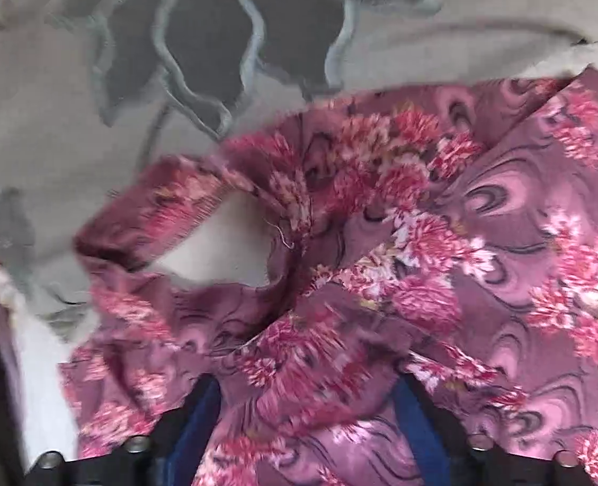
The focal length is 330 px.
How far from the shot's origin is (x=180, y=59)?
0.378 ft

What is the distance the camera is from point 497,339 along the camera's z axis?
9.5cm

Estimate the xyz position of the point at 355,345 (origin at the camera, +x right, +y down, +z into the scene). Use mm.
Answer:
(22, 38, 118)

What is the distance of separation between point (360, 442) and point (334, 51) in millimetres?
156

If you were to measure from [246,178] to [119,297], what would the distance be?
103mm

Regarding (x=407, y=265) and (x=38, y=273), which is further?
(x=38, y=273)

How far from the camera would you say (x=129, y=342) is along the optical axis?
0.578 ft

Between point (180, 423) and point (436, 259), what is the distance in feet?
0.33

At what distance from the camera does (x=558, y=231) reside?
92 mm

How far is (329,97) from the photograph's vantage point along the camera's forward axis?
0.430 ft

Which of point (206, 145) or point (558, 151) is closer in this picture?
point (558, 151)

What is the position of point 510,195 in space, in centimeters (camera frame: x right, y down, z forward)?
(7.9, -2.1, 10.3)

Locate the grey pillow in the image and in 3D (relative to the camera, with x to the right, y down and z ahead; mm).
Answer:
(139,63), at (-68, -81, 114)

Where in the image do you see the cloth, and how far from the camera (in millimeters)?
[219,248], 159 millimeters

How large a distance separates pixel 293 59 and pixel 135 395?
20.7 cm

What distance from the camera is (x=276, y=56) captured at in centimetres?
11.8

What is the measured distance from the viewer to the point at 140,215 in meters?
0.16

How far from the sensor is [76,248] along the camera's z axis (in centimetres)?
15.7
